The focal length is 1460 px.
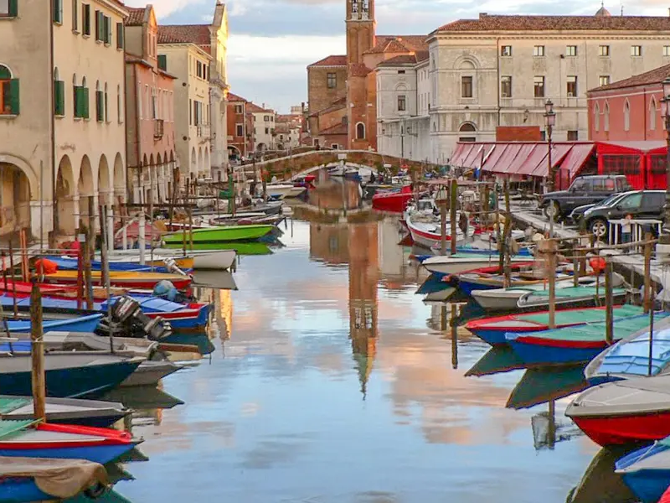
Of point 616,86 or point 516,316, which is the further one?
point 616,86

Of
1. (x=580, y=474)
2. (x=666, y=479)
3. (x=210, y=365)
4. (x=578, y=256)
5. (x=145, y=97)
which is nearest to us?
(x=666, y=479)

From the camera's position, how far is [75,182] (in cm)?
3837

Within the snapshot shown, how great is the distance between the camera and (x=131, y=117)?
49467 mm

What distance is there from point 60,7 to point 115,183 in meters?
11.5

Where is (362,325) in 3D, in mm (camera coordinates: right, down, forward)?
(529, 1441, 28356)

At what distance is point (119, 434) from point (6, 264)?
16779 mm

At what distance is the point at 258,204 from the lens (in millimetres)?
63375

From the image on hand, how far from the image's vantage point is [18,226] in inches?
1567

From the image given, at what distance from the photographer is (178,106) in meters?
68.9

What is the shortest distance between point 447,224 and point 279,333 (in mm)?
20877

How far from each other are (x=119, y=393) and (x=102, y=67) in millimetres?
23173

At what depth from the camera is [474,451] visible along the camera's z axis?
55.4ft

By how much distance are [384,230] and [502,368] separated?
31987mm

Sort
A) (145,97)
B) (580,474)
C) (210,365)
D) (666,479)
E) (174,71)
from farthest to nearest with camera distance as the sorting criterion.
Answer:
(174,71)
(145,97)
(210,365)
(580,474)
(666,479)

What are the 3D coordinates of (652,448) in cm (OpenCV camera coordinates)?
(308, 191, 1409)

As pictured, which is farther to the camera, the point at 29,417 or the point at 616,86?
the point at 616,86

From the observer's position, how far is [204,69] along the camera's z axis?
7725 centimetres

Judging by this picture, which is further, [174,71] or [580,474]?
[174,71]

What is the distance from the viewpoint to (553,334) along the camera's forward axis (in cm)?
2263

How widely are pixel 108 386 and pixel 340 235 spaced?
3379cm

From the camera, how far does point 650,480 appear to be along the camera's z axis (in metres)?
13.5

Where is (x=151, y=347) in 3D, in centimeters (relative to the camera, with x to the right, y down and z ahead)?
(-275, 143, 2182)
